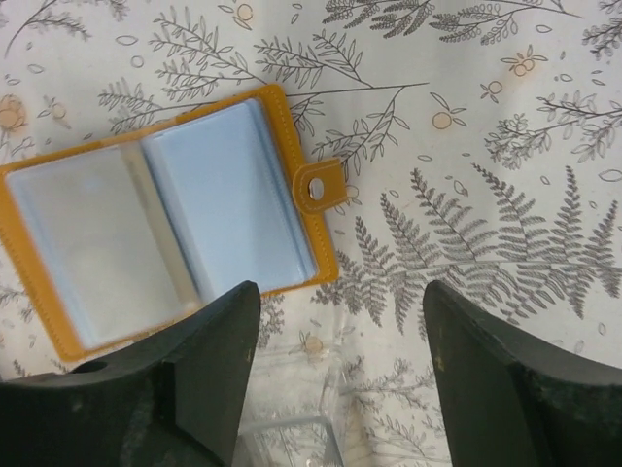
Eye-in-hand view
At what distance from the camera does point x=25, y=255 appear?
8.5 inches.
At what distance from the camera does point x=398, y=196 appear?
8.3 inches.
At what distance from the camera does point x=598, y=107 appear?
7.1 inches.
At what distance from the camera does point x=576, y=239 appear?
7.7 inches.
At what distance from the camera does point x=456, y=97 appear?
7.6 inches.
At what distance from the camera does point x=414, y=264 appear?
8.5 inches.
